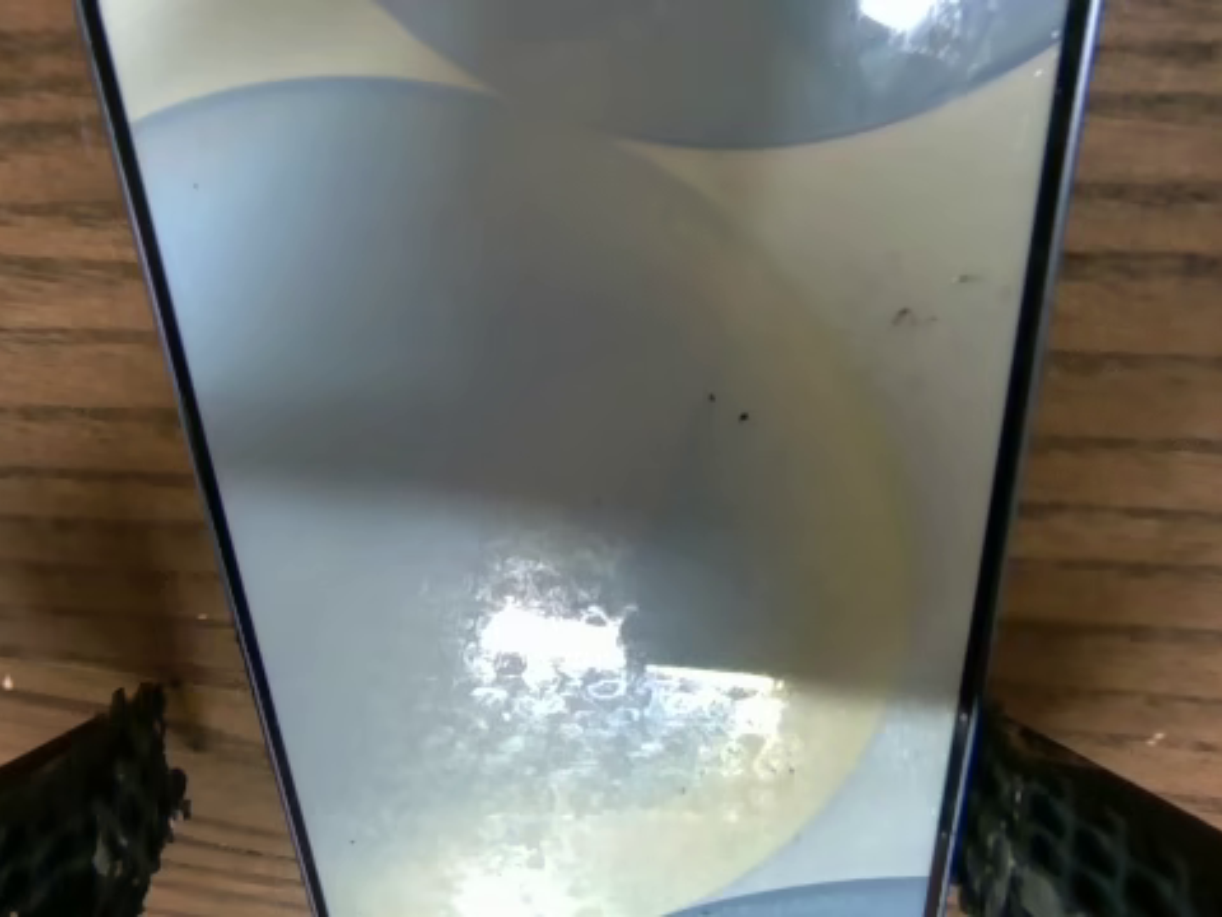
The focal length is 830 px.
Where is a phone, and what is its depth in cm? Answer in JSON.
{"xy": [602, 255], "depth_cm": 7.3}
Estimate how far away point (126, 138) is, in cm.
7.4
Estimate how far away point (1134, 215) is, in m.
0.071
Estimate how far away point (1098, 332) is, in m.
0.075
